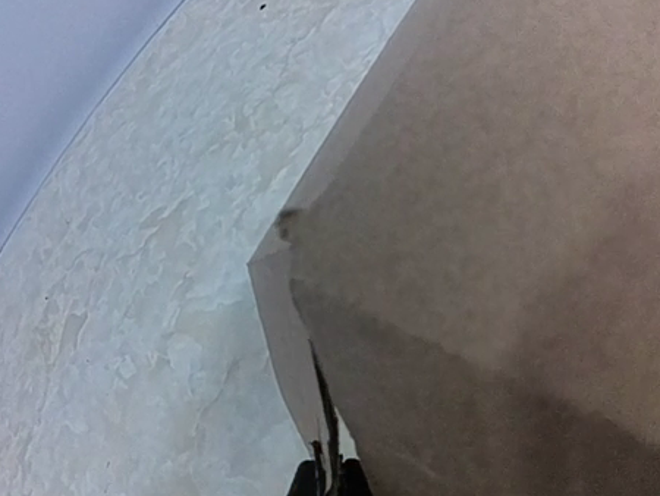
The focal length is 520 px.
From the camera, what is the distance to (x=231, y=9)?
0.451 m

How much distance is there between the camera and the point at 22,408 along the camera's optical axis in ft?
1.199

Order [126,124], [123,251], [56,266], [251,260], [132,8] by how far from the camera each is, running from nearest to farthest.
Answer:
[251,260] < [123,251] < [56,266] < [126,124] < [132,8]

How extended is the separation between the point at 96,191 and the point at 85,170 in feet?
0.129

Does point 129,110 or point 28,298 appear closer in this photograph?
point 28,298

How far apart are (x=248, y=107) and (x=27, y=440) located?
321mm

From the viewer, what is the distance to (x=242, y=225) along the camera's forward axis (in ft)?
1.088

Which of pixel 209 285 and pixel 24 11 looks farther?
pixel 24 11

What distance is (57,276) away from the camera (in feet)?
1.340

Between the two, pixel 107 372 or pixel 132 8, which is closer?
pixel 107 372

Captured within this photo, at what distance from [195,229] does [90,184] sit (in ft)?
0.531

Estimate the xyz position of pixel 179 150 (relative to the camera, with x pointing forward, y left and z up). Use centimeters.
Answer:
(39.5, 11.9, 7.7)

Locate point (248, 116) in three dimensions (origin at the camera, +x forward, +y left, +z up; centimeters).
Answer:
(37.2, 6.0, 9.7)

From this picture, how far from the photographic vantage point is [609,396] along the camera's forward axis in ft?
0.526

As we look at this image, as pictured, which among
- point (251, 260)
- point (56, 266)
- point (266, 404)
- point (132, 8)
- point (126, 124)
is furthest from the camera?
point (132, 8)

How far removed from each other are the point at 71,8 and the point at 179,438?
1.448 ft

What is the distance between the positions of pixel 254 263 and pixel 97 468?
18.1 centimetres

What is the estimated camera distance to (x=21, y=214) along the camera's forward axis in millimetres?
502

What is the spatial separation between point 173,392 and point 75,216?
0.717 ft

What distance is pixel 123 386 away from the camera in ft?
1.065

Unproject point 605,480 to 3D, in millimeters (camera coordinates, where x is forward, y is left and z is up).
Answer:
(149, -94, -81)

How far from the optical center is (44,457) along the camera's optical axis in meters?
0.334

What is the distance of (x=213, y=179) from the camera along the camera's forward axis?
36.2cm
